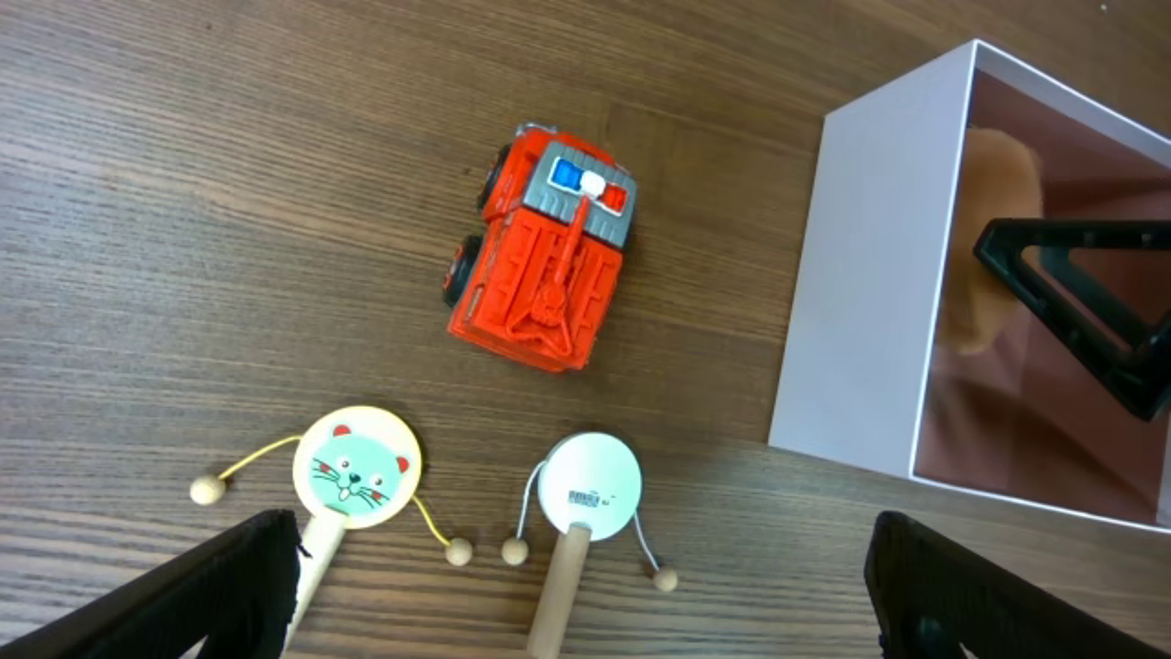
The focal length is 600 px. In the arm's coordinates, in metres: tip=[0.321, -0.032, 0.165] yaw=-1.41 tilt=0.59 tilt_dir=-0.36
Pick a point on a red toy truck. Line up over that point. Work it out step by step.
Red toy truck: at (531, 282)
Going straight down, the gripper lands at: (455, 423)
Offset right in the image ~ 0.017 m
Offset up in the image ~ 0.056 m
Image right, in the arm's axes = (cos(yaw), sin(yaw)) = (cos(-1.41), sin(-1.41)) = (0.160, -0.987)
Image up, in the arm's axes = (-sin(yaw), cos(yaw)) = (0.987, 0.160)
Move = offset right * image right + offset up * image up = 0.017 * (0.160, -0.987) + 0.056 * (0.987, 0.160) = (0.058, -0.008) m
Target = tip + move = (0.321, -0.032) + (0.058, -0.008) = (0.379, -0.040) m
Length of the move = sqrt(0.058**2 + (-0.008)**2) = 0.059 m
Already lined up (within 0.02 m)? 0.059 >= 0.02, so no
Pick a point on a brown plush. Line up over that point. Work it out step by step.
Brown plush: at (998, 193)
Going straight down, the gripper lands at: (455, 423)
Offset right in the image ~ 0.238 m
Offset up in the image ~ 0.108 m
Image right, in the arm's axes = (cos(yaw), sin(yaw)) = (cos(-1.41), sin(-1.41)) = (0.160, -0.987)
Image up, in the arm's axes = (-sin(yaw), cos(yaw)) = (0.987, 0.160)
Move = offset right * image right + offset up * image up = 0.238 * (0.160, -0.987) + 0.108 * (0.987, 0.160) = (0.145, -0.218) m
Target = tip + move = (0.321, -0.032) + (0.145, -0.218) = (0.466, -0.250) m
Length of the move = sqrt(0.145**2 + (-0.218)**2) = 0.262 m
Already lined up (within 0.02 m)? 0.262 >= 0.02, so no
